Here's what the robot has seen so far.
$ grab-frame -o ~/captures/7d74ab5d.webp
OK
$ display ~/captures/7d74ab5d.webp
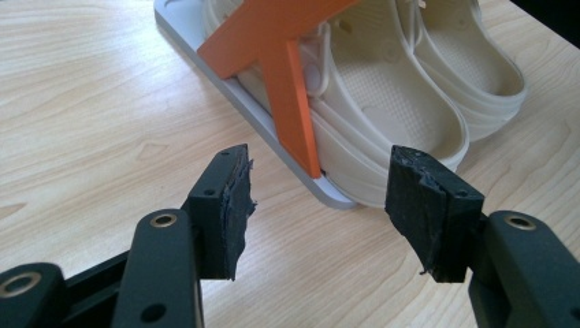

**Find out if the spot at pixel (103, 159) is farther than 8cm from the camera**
Yes.

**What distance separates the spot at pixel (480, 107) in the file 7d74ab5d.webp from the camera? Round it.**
The spot at pixel (480, 107) in the file 7d74ab5d.webp sits about 21cm away.

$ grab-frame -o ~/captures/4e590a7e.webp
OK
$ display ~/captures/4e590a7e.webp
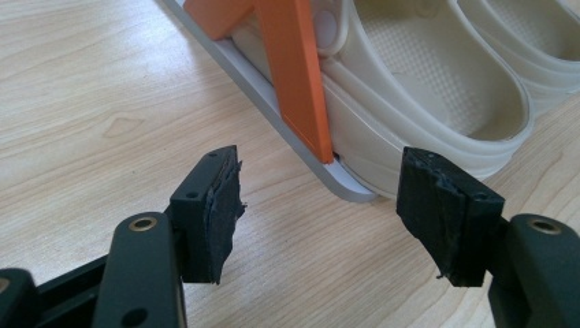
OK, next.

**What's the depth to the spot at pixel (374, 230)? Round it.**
Its depth is about 16cm.

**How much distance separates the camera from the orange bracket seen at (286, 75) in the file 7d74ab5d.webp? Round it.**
Depth: 17cm.

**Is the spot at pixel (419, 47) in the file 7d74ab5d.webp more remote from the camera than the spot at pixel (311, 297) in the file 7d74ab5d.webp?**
Yes.

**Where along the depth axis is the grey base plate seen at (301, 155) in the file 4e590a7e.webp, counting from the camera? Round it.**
Depth: 17cm.

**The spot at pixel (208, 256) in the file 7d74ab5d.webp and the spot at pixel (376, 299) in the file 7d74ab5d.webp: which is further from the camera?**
The spot at pixel (376, 299) in the file 7d74ab5d.webp is deeper.

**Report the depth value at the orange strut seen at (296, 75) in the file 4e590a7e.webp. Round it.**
14cm.

